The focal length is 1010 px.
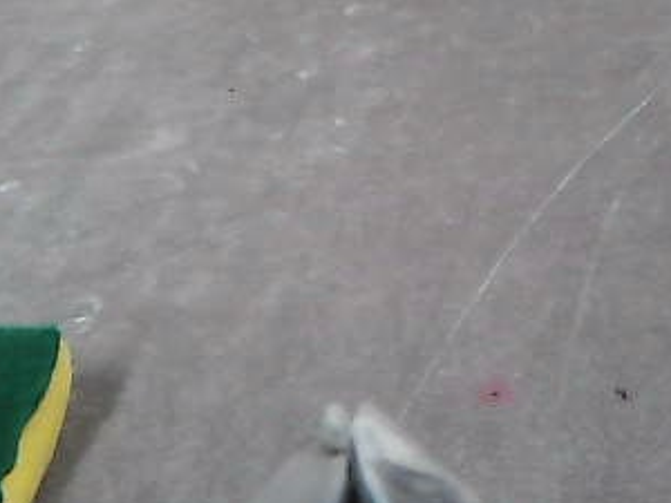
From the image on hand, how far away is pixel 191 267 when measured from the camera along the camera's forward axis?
39.2 cm

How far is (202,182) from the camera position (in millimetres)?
447

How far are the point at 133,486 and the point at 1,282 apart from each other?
5.48 inches

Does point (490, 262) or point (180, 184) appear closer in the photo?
point (490, 262)

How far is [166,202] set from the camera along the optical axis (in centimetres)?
43.7

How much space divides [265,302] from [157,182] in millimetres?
116

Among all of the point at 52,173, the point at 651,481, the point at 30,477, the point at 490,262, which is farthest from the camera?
the point at 52,173

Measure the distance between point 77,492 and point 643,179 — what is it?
0.776 feet

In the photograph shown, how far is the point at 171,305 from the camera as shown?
14.67 inches

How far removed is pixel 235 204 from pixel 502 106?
13.1cm

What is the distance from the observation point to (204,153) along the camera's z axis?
0.469m

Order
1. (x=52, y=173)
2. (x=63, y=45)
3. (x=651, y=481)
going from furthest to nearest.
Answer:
(x=63, y=45)
(x=52, y=173)
(x=651, y=481)

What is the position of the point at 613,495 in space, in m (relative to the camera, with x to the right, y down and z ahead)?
(0.074, 0.065, 0.268)

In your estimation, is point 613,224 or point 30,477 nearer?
point 30,477

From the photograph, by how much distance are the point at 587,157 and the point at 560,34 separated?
0.126 m

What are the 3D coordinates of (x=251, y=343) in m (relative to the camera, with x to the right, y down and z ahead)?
(-0.029, 0.032, 0.347)

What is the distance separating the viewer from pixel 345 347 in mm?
337

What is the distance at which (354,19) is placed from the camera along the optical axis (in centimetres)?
57.5

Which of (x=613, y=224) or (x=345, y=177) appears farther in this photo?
(x=345, y=177)

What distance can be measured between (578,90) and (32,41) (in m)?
0.351

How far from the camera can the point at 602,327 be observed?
1.060ft

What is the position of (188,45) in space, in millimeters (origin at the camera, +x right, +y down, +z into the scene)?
(-84, -119, 582)

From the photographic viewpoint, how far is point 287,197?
0.423 meters
